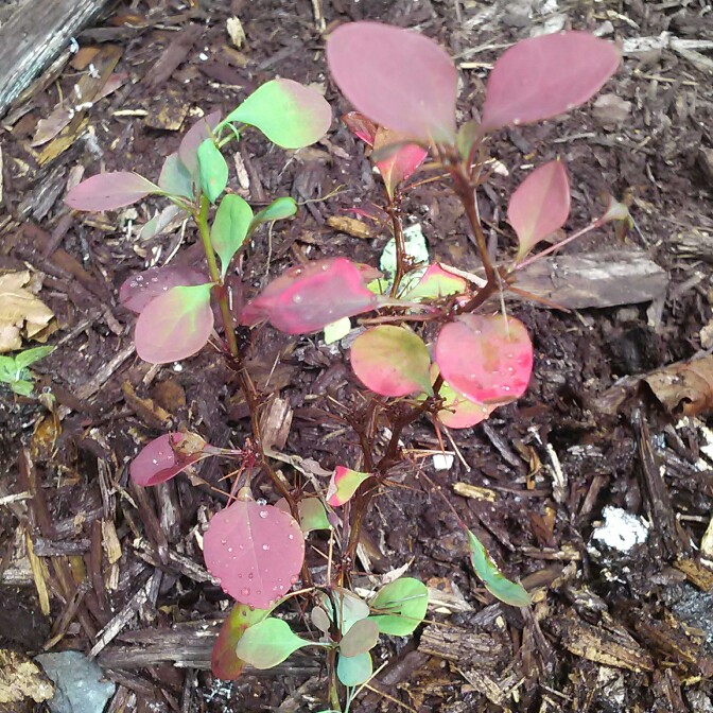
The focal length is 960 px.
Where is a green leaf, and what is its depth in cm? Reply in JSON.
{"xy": [284, 114], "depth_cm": 23.0}
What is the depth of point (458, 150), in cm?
17.9
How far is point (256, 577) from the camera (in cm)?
25.2
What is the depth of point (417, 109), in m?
0.17
